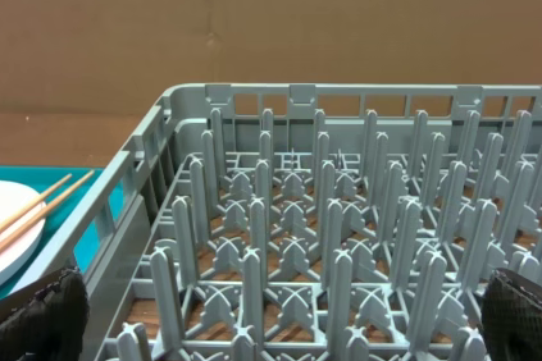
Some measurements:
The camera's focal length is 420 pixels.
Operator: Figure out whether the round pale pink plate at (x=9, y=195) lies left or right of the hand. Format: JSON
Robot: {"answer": "left"}
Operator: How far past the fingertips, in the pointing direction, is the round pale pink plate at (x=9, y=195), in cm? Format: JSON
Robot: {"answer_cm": 26.4}
